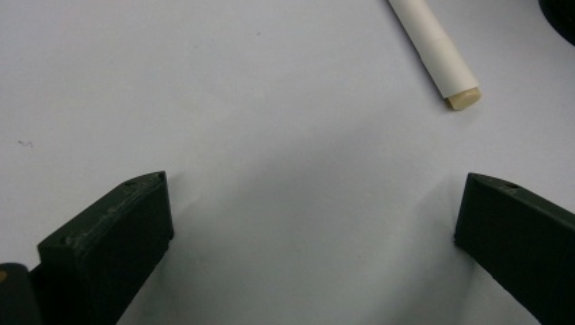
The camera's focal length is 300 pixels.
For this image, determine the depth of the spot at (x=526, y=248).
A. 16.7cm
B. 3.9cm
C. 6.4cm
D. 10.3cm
C
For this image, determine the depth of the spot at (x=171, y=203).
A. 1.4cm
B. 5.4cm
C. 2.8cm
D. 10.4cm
D
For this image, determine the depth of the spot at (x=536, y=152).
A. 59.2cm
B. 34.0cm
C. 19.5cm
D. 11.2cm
D
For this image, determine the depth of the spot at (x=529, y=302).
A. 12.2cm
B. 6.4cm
B
